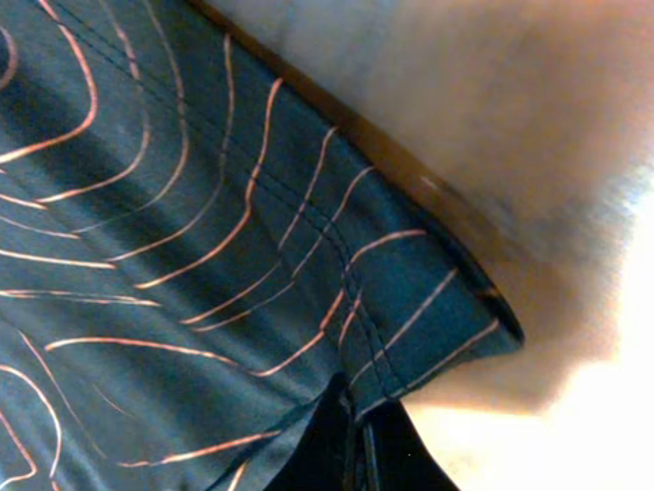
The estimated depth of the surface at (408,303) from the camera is 8.3 centimetres.
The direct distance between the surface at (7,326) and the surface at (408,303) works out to 15.9 centimetres.
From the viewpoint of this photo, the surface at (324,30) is 7.1 centimetres away.
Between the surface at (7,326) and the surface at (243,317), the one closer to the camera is the surface at (243,317).
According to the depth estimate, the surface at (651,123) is 5.7 centimetres from the camera.
